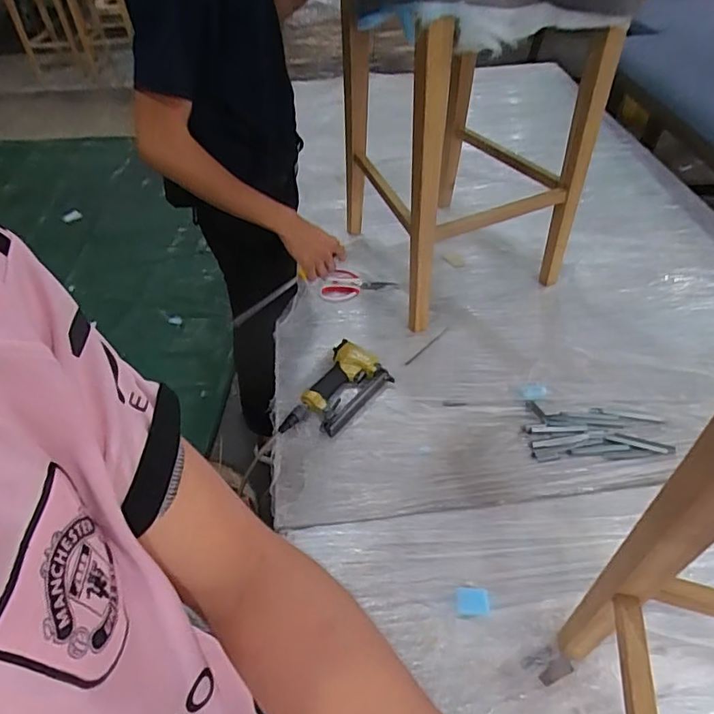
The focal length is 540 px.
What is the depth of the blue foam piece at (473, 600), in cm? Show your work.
Edges: (455, 602), (489, 602)
Real span parallel to the image plane ≈ 4.9 cm
Apparent span = 489 - 455 = 34 px
Distance = focal length × real span / apparent span = 540 × 4.9 / 34 = 77.8 cm
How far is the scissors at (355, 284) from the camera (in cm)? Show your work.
Edges: (321, 297), (396, 282)
Real span parallel to the image plane ≈ 17.7 cm
Apparent span = √((396 - 321)² + (297 - 282)²) = 76 px
Distance = focal length × real span / apparent span = 540 × 17.7 / 76 = 125.8 cm
